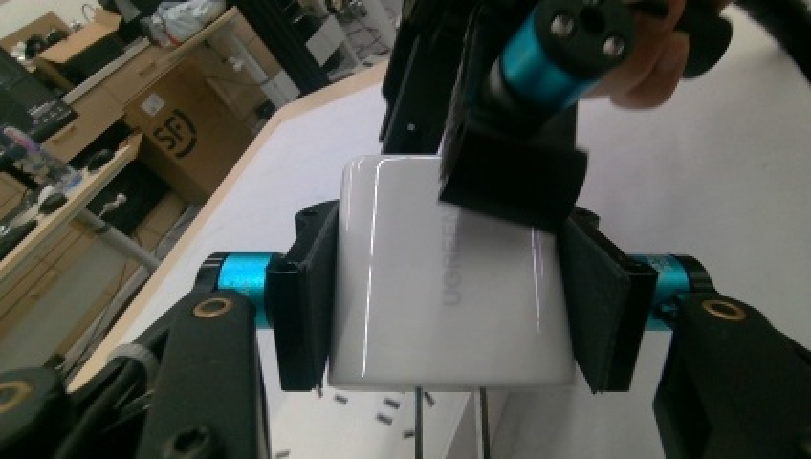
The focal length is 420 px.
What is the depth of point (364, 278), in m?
0.090
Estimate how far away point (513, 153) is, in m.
0.094
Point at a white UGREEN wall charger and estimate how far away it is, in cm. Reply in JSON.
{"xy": [448, 322], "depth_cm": 8.9}
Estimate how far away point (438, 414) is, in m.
0.152
